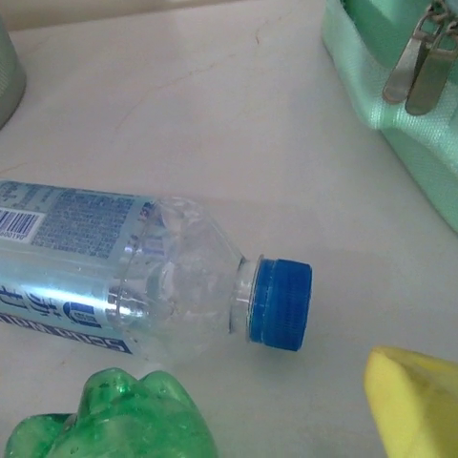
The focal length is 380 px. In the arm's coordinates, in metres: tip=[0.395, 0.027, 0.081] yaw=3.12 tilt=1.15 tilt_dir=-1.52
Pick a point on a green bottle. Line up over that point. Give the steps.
Green bottle: at (130, 417)
Where the gripper would land: (193, 392)
Error right in the image ≈ -0.016 m
Error up in the image ≈ -0.009 m
Image right, in the arm's axes = (cos(yaw), sin(yaw)) = (cos(3.12), sin(3.12)) = (-1.000, 0.022)
Image up, in the arm's axes = (-sin(yaw), cos(yaw)) = (-0.022, -1.000)
Move = error right · image right + error up · image up = -0.016 · (-1.000, 0.022) + (-0.009) · (-0.022, -1.000) = (0.016, 0.009) m
Target = tip + move = (0.395, 0.027) + (0.016, 0.009) = (0.411, 0.036) m
Length of the move = √(0.016² + 0.009²) = 0.018 m
Lined up to begin with (within 0.02 m)? 0.018 < 0.02, so yes
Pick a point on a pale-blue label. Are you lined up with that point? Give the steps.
Pale-blue label: at (38, 255)
Where the gripper would land: (193, 392)
Error right in the image ≈ -0.053 m
Error up in the image ≈ 0.045 m
Image right, in the arm's axes = (cos(yaw), sin(yaw)) = (cos(3.12), sin(3.12)) = (-1.000, 0.022)
Image up, in the arm's axes = (-sin(yaw), cos(yaw)) = (-0.022, -1.000)
Move = error right · image right + error up · image up = -0.053 · (-1.000, 0.022) + 0.045 · (-0.022, -1.000) = (0.052, -0.046) m
Target = tip + move = (0.395, 0.027) + (0.052, -0.046) = (0.447, -0.019) m
Length of the move = √(0.052² + (-0.046)²) = 0.069 m
Lined up (within 0.02 m)? 0.069 ≥ 0.02, so no
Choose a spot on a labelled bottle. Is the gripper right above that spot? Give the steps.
Labelled bottle: at (140, 276)
Where the gripper would land: (193, 392)
Error right in the image ≈ -0.016 m
Error up in the image ≈ 0.035 m
Image right, in the arm's axes = (cos(yaw), sin(yaw)) = (cos(3.12), sin(3.12)) = (-1.000, 0.022)
Image up, in the arm's axes = (-sin(yaw), cos(yaw)) = (-0.022, -1.000)
Move = error right · image right + error up · image up = -0.016 · (-1.000, 0.022) + 0.035 · (-0.022, -1.000) = (0.015, -0.035) m
Target = tip + move = (0.395, 0.027) + (0.015, -0.035) = (0.410, -0.008) m
Length of the move = √(0.015² + (-0.035)²) = 0.038 m
Lined up (within 0.02 m)? 0.038 ≥ 0.02, so no
